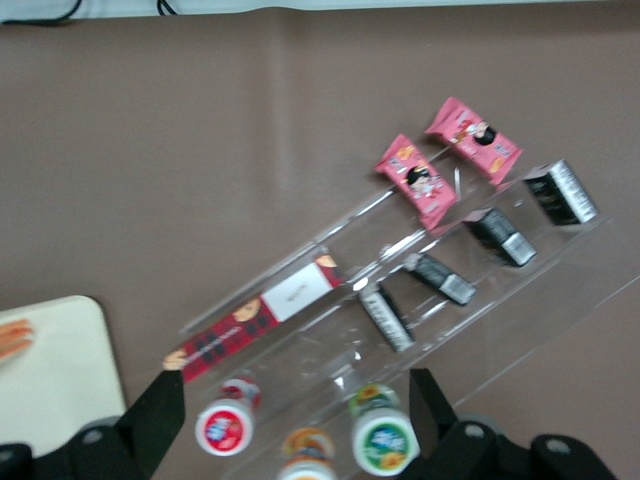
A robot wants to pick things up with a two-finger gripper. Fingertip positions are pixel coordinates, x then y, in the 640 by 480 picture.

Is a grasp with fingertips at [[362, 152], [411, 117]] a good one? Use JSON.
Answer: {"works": false, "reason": "slips"}

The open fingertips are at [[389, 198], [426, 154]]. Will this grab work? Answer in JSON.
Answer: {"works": true}

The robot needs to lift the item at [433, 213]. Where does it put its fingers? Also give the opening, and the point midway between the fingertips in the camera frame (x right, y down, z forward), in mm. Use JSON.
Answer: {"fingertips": [[388, 202], [433, 157]], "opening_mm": 89, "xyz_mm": [120, -84, 534]}

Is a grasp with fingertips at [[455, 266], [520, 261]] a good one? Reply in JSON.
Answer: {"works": false, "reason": "finger_hits_object"}

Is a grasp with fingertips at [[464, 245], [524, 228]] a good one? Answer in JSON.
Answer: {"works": true}

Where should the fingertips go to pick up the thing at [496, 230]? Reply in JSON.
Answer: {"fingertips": [[464, 237], [529, 237]]}

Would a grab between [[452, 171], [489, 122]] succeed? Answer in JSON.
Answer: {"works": true}

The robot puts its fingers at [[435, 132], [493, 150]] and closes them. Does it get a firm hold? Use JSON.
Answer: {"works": false, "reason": "too_narrow"}

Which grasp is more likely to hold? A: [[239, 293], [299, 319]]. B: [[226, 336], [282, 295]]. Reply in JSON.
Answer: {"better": "A", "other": "too_narrow"}

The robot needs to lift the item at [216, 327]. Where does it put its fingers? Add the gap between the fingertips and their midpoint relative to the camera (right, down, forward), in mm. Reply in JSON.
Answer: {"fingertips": [[243, 291], [272, 335]], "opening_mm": 66, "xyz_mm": [-84, 92, 487]}

